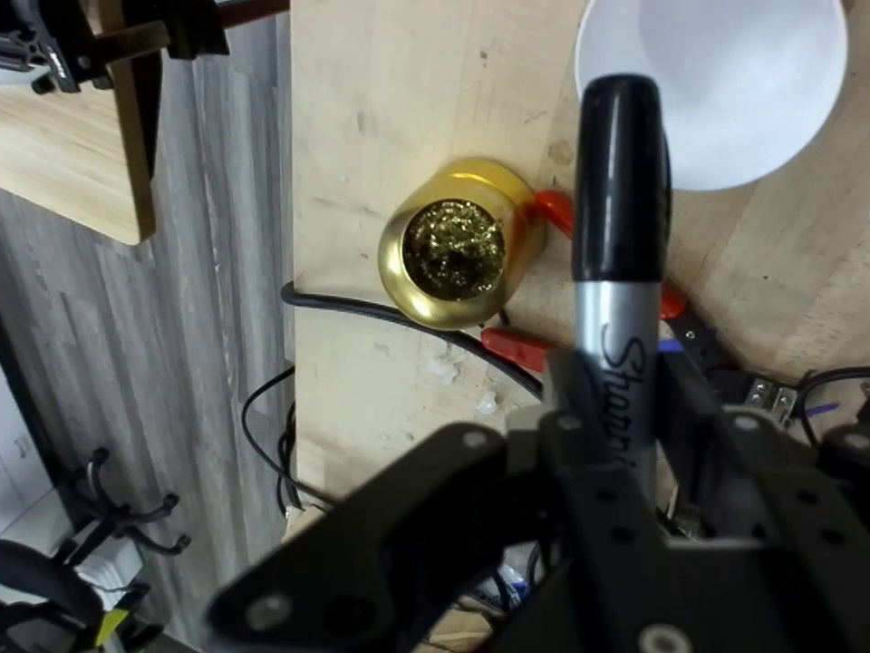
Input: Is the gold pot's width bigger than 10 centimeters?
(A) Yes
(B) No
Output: (B) No
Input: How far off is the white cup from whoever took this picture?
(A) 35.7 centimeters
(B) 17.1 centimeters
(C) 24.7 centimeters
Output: (C) 24.7 centimeters
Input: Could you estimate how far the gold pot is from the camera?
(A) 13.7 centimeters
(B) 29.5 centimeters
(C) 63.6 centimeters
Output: (B) 29.5 centimeters
